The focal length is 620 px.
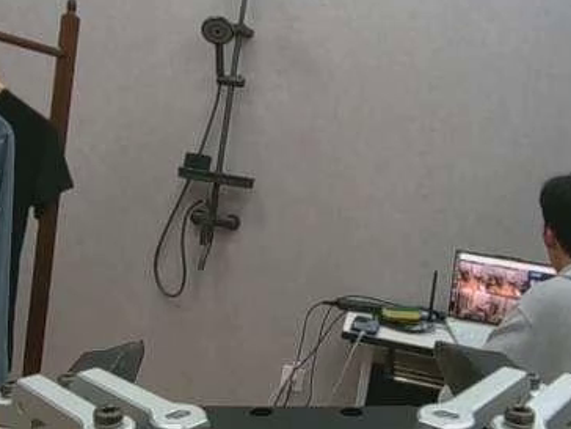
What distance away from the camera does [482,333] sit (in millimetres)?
1950

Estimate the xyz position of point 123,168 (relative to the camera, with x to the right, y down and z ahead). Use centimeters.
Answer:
(-65.8, -18.5, 246.5)

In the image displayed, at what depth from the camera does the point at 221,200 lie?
2410 millimetres

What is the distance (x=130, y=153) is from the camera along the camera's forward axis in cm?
245.7

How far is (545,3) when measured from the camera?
7.179 ft

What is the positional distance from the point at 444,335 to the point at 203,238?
0.931 m

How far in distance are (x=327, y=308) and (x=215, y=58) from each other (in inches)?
40.57

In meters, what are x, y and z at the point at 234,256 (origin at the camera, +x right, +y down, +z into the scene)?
(-0.202, 0.166, 2.414)

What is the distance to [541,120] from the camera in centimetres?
221.2

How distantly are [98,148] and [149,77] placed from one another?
35.8 centimetres

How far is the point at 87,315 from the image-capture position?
2524mm

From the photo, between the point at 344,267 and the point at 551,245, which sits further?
the point at 344,267

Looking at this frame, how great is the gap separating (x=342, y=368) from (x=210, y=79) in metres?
1.225

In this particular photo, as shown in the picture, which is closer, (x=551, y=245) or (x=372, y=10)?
(x=551, y=245)

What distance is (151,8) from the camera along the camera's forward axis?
7.912ft

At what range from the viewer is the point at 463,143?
2.258 meters

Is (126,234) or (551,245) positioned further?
(126,234)

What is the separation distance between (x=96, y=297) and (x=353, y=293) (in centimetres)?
105.3

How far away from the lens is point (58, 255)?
2.523 metres

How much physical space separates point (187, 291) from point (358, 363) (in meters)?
0.723

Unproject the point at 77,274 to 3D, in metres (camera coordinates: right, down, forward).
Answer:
(-0.864, 0.247, 2.520)
